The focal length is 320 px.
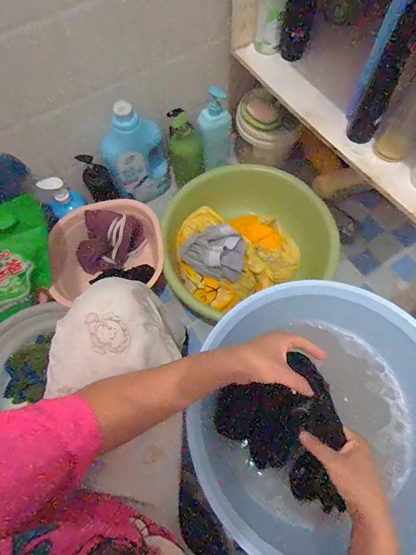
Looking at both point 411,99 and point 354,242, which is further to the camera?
point 354,242

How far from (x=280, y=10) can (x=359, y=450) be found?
0.765 metres

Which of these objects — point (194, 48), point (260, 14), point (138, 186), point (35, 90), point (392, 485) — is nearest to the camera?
point (392, 485)

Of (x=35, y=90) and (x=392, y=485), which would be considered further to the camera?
(x=35, y=90)

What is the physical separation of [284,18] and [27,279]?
0.739 m

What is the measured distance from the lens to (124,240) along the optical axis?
79.0cm

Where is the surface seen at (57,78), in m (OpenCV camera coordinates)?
(-0.273, -0.359, 0.580)

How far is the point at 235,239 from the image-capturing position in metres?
0.742

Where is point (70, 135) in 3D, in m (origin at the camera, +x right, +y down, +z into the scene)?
(-0.300, -0.310, 0.697)

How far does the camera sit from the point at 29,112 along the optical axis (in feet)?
1.908

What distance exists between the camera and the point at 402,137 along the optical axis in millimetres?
541

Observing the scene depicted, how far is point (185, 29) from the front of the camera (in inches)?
27.25

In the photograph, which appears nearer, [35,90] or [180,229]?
[35,90]

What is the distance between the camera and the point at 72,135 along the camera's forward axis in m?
0.702

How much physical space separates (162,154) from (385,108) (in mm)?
520

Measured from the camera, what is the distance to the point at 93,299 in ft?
1.258

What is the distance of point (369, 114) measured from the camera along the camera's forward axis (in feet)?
1.853

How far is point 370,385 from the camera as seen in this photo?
0.541 m

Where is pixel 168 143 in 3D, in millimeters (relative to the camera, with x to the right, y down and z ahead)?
(-104, -351, 840)

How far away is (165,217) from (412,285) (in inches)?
26.28

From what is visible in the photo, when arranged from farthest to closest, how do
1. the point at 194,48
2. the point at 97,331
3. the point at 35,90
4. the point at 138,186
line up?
1. the point at 138,186
2. the point at 194,48
3. the point at 35,90
4. the point at 97,331

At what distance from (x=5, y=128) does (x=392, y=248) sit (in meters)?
0.916

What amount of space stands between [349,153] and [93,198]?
1.989ft
